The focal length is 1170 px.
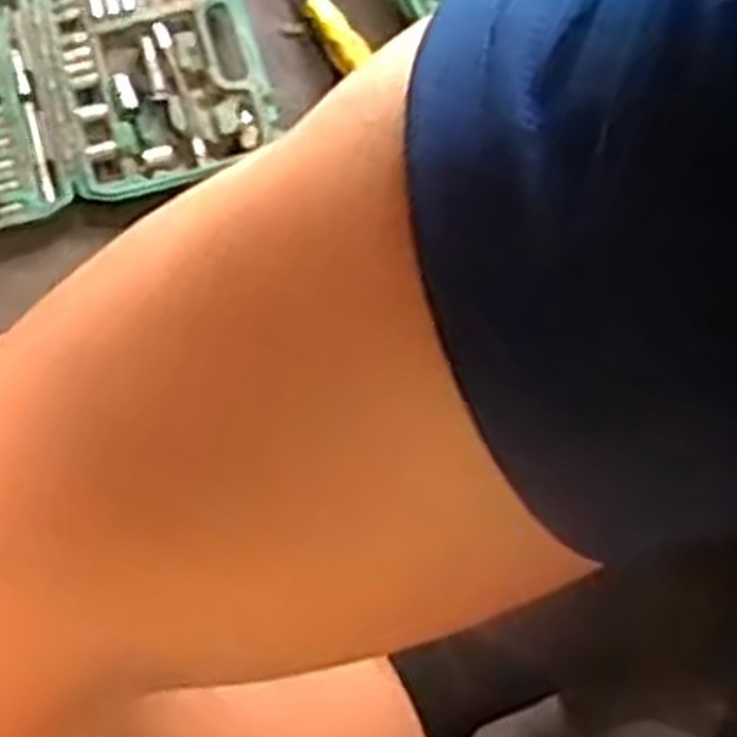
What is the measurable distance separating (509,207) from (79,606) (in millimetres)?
116

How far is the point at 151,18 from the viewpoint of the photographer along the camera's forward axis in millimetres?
1064

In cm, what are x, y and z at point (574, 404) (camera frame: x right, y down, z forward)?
(3.3, 0.5, 19.9)

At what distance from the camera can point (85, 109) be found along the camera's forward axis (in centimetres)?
103.7

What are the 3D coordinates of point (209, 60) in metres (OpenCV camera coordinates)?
(-0.148, -0.286, 1.055)

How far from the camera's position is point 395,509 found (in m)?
0.22

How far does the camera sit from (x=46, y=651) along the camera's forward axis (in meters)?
0.23

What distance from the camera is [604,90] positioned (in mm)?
184

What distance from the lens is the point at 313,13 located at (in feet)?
3.64

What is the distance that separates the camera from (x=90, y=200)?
1.03 metres

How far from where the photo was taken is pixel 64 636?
0.766ft

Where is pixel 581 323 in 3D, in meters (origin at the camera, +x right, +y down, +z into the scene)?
(0.033, -0.008, 0.191)

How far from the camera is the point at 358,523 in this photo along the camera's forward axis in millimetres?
224
